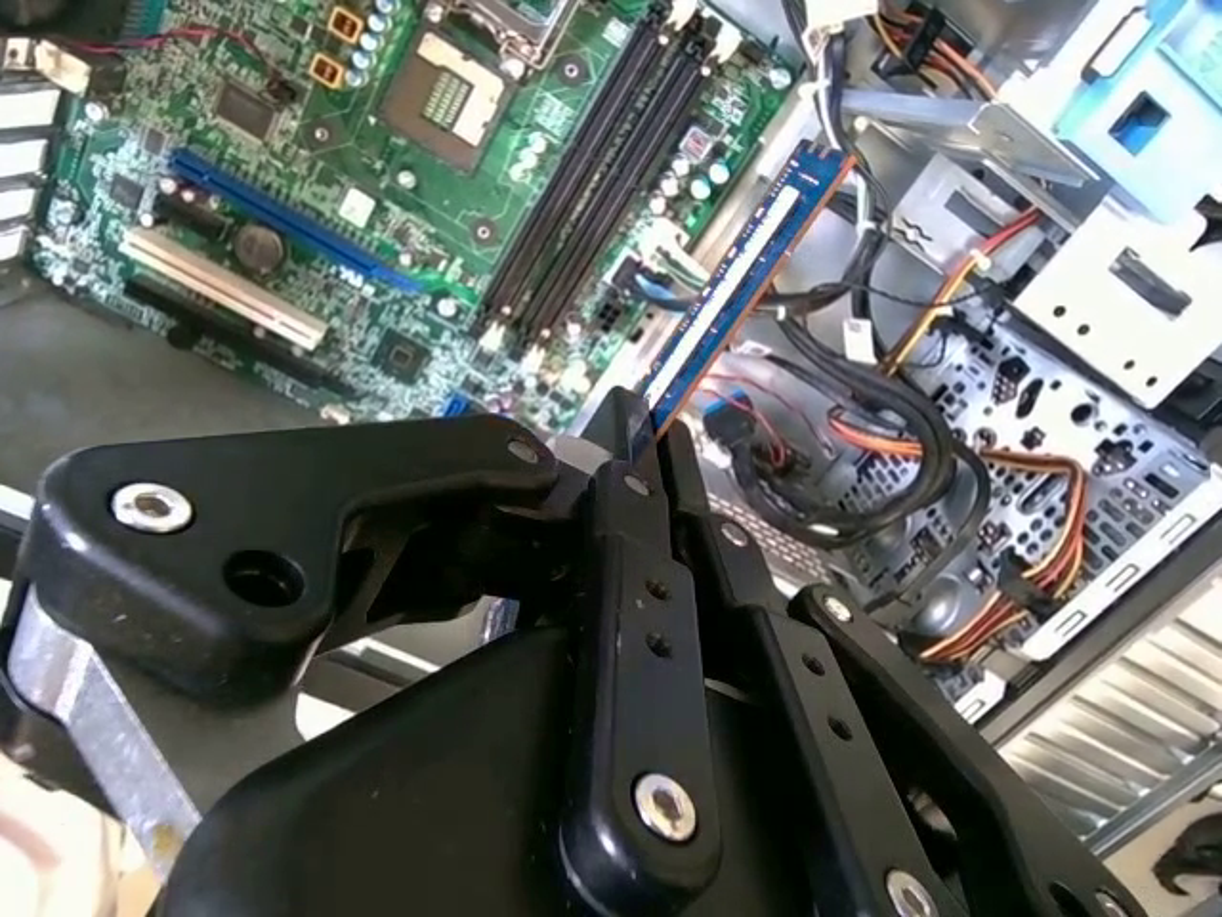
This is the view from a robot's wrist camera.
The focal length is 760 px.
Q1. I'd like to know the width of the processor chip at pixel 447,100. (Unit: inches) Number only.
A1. 1.7

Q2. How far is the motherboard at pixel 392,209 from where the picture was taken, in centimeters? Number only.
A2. 32.6

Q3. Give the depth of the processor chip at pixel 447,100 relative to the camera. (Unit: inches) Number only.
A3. 12.1

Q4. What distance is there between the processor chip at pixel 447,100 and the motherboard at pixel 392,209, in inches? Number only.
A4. 2.0

